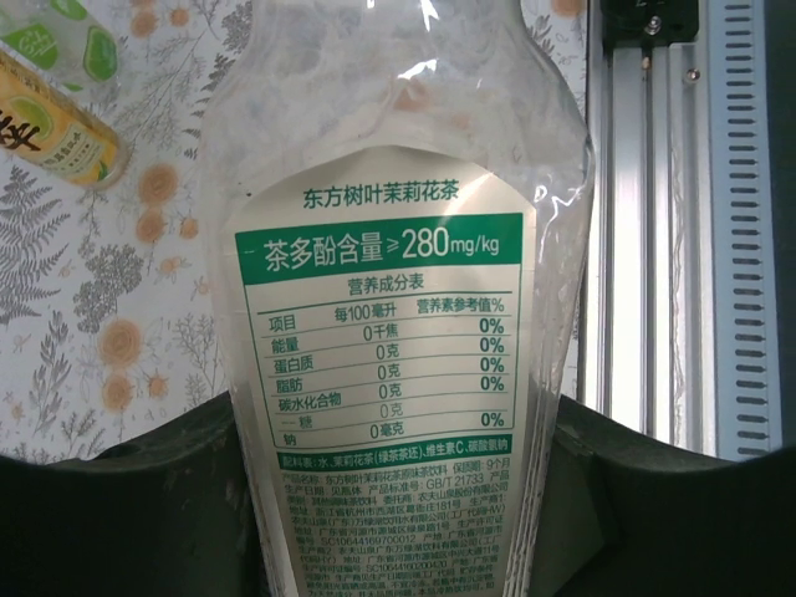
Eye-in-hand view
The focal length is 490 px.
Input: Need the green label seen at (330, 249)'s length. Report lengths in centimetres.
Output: 4.0
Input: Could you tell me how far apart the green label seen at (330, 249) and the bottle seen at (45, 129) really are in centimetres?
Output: 41.6
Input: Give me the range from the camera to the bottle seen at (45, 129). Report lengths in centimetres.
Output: 37.0
